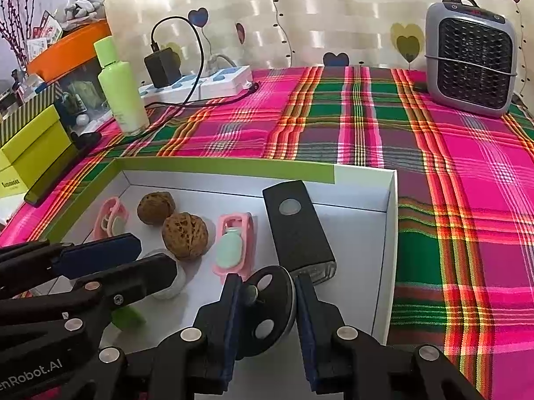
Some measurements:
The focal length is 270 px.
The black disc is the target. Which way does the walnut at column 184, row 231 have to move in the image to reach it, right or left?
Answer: right
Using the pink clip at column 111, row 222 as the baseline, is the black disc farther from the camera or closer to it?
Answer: closer
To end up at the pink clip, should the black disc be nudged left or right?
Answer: left
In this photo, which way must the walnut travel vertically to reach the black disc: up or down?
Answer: down
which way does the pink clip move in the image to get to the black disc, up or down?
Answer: down
